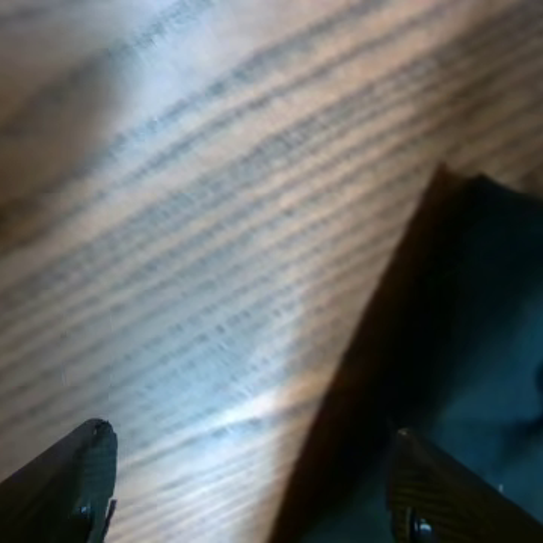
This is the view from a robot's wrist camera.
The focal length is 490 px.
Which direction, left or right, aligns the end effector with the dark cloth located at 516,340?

right

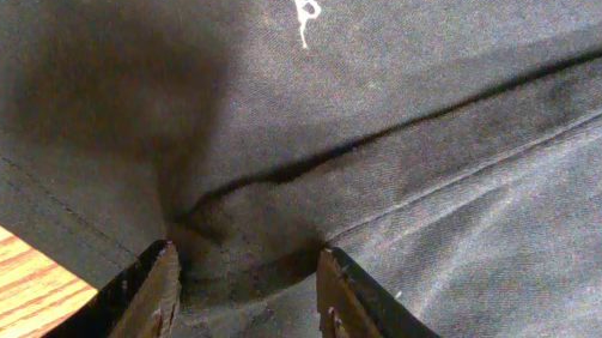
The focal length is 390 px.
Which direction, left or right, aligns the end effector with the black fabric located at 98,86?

left

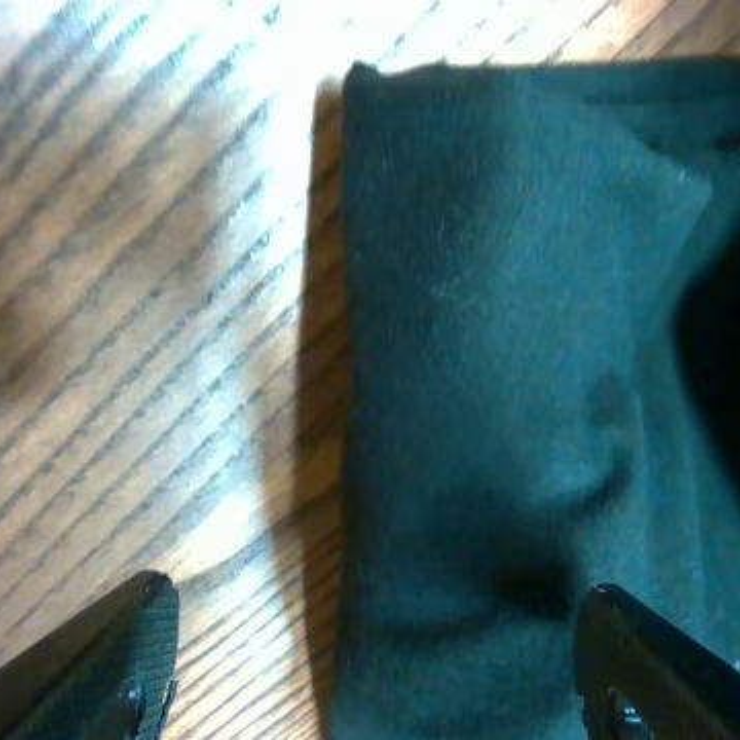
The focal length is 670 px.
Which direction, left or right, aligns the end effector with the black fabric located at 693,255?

right

